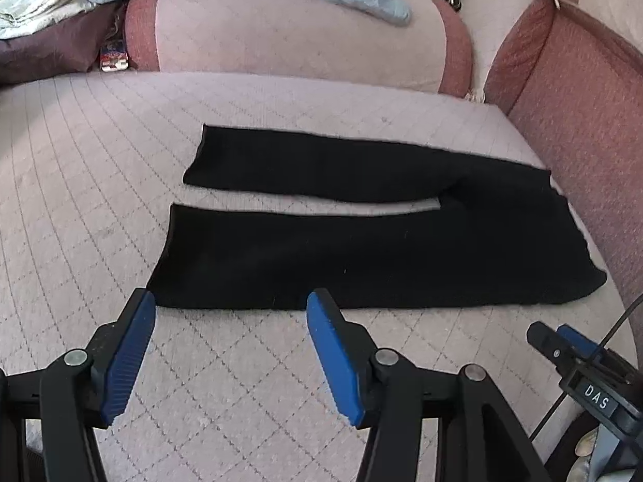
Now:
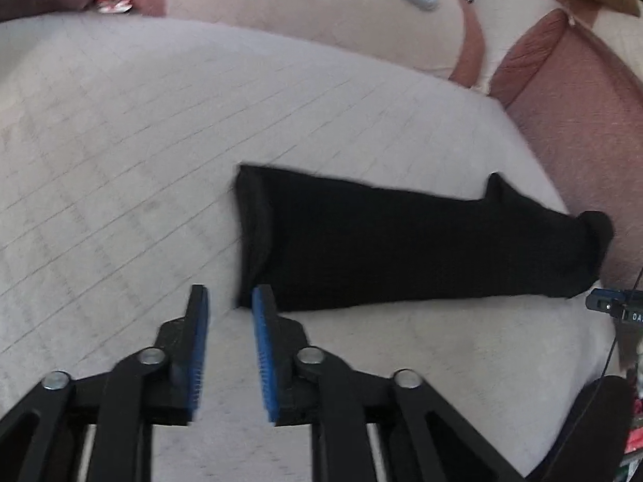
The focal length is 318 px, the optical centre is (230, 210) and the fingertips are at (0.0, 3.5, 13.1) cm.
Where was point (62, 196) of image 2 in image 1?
[50, 226]
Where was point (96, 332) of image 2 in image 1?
[53, 315]
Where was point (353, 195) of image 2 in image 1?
[265, 221]
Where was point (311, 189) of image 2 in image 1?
[220, 219]
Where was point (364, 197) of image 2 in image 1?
[279, 222]
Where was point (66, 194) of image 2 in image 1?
[53, 224]
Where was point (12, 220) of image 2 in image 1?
[15, 241]
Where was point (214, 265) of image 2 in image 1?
[145, 273]
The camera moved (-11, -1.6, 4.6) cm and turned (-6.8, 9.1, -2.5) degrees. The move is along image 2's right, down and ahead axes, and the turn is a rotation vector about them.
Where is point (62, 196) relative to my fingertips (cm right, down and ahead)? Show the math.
Match in image 1: (50, 226)
Lens distortion: too large to triangulate
Estimated depth ≈ 22.6 cm
Right of the camera ≈ -13.3 cm
Down from the camera ≈ -1.1 cm
Offset = (right, down, depth) - fingertips = (-13.3, -1.1, 22.6) - (0.0, 3.5, 13.1) = (-13.3, -4.6, 9.5) cm
Between the fingers? no
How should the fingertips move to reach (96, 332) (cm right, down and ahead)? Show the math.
Match in image 1: (53, 315)
Lens distortion: too large to triangulate
Estimated depth ≈ 16.9 cm
Right of the camera ≈ -8.1 cm
Down from the camera ≈ 7.4 cm
Offset = (right, down, depth) - fingertips = (-8.1, 7.4, 16.9) - (0.0, 3.5, 13.1) = (-8.1, 3.9, 3.8) cm
Between the fingers? no
